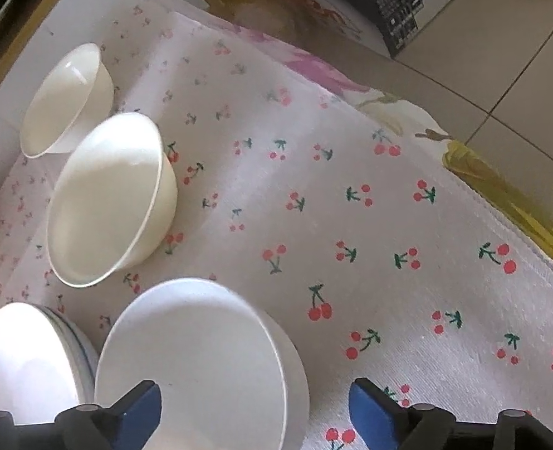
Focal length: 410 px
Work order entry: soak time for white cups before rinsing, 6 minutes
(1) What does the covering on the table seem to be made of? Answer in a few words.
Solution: Woven fabric
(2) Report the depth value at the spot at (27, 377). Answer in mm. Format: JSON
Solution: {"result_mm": 265}
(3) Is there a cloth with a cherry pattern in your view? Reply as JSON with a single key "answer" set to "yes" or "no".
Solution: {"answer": "yes"}
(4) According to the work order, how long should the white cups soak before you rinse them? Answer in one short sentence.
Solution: The white cups should soak for 6 minutes.
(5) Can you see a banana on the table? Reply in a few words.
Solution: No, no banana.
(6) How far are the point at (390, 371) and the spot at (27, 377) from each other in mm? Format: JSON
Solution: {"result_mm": 267}
